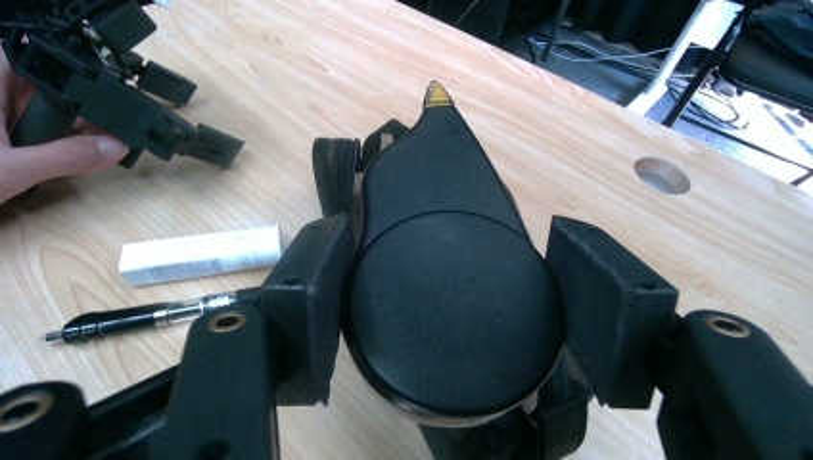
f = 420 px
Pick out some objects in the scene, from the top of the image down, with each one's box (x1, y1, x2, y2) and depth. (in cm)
1. black chair: [662, 0, 813, 126]; 101.6 cm
2. small white box: [119, 224, 282, 286]; 23.8 cm
3. black pen: [44, 288, 261, 343]; 21.7 cm

